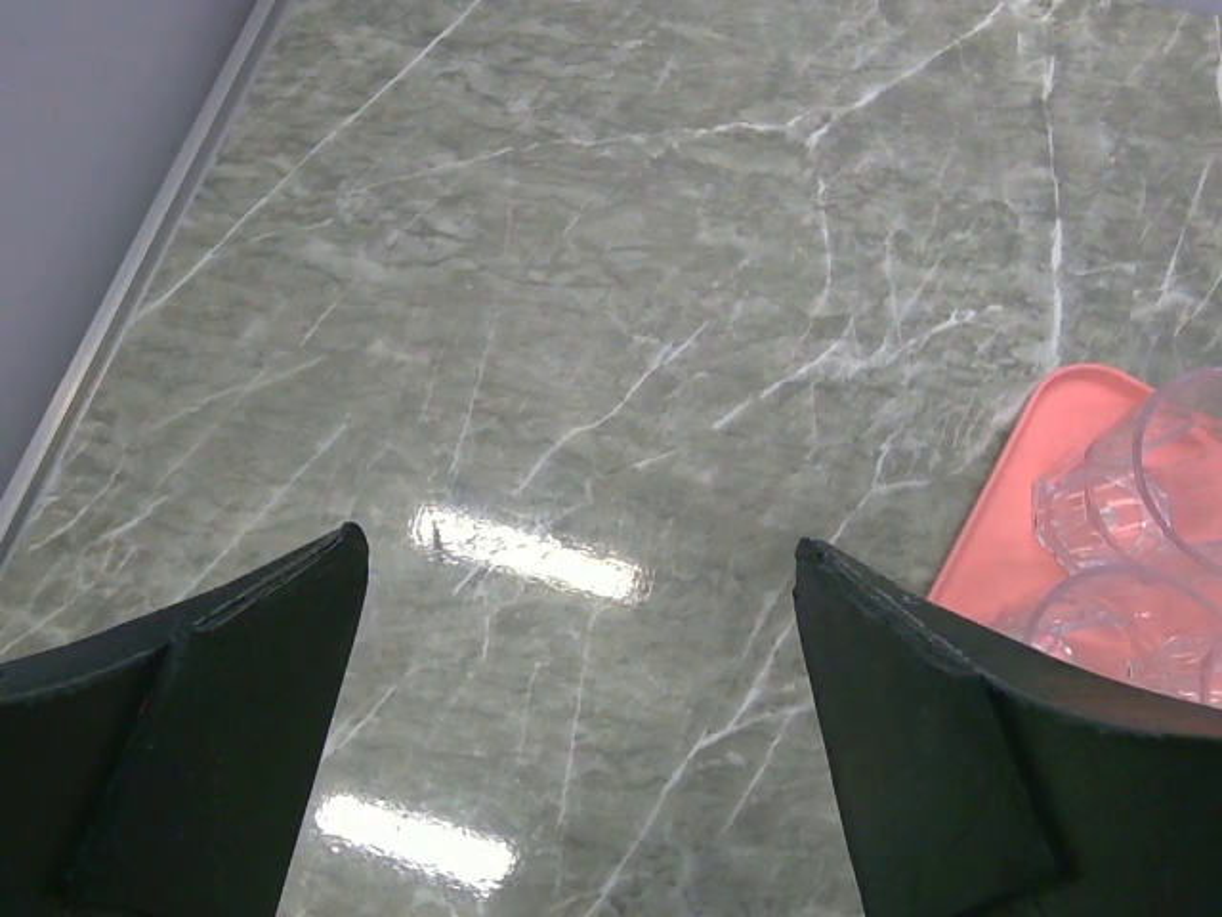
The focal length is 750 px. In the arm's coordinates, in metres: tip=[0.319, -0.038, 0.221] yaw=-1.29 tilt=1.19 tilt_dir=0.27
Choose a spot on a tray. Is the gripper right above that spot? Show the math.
Tray: at (995, 568)
Going straight down, the gripper lands at: (583, 635)
Offset right in the image ≈ 0.195 m
Offset up in the image ≈ 0.033 m
Image right, in the arm's axes = (cos(yaw), sin(yaw)) = (cos(-1.29), sin(-1.29)) = (0.277, -0.961)
Image up, in the arm's axes = (-sin(yaw), cos(yaw)) = (0.961, 0.277)
Move = offset right × image right + offset up × image up = 0.195 × (0.277, -0.961) + 0.033 × (0.961, 0.277) = (0.086, -0.178) m
New position = tip + move = (0.319, -0.038) + (0.086, -0.178) = (0.405, -0.216) m
Length of the move = √(0.086² + (-0.178)²) = 0.198 m
Lined up (within 0.02 m)? 0.198 ≥ 0.02, so no
